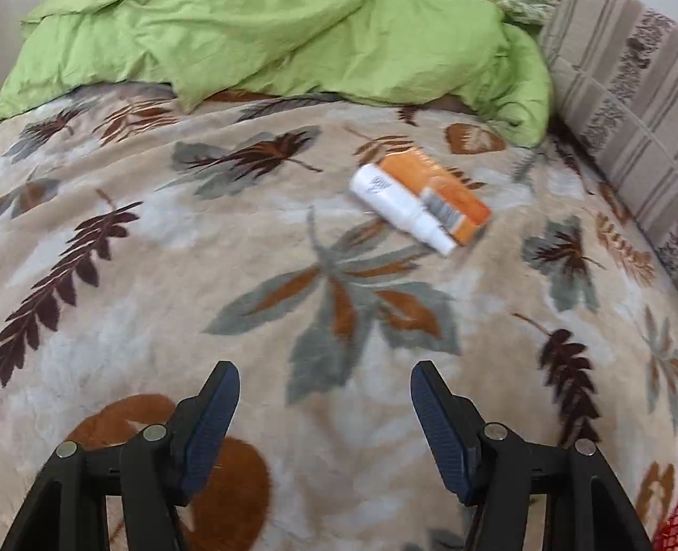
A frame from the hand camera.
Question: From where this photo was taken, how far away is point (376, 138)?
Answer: 37.0 cm

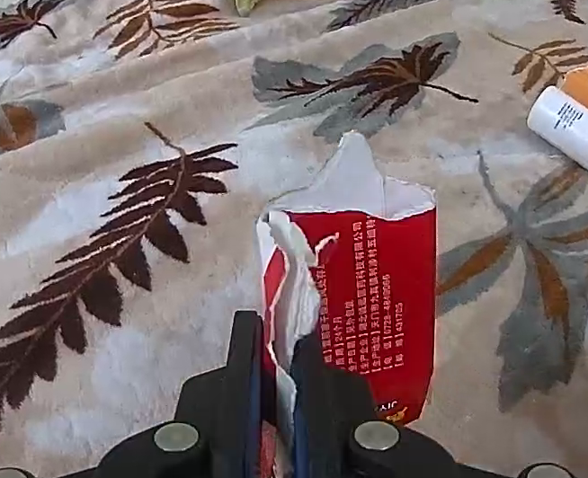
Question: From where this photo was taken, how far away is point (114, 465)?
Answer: 7.4 cm

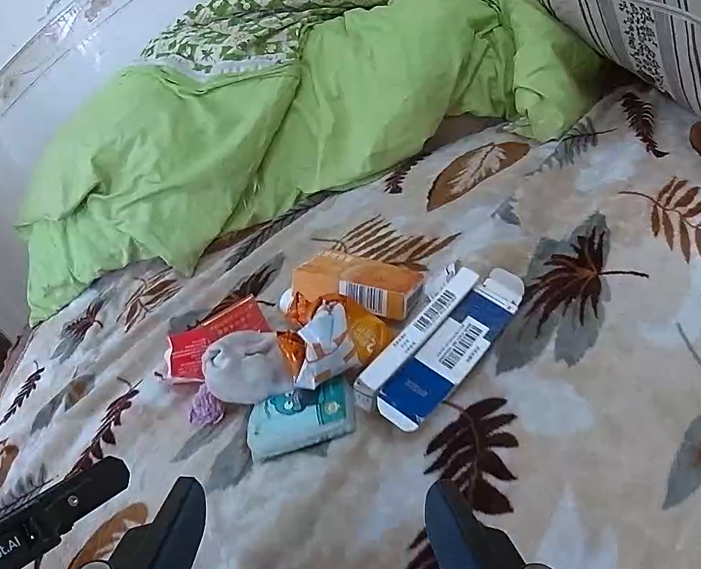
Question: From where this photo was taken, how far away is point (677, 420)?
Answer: 19.4 cm

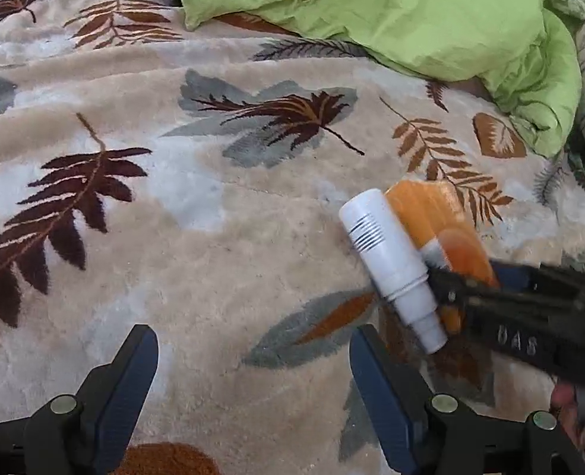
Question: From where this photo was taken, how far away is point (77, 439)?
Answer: 6.1 cm

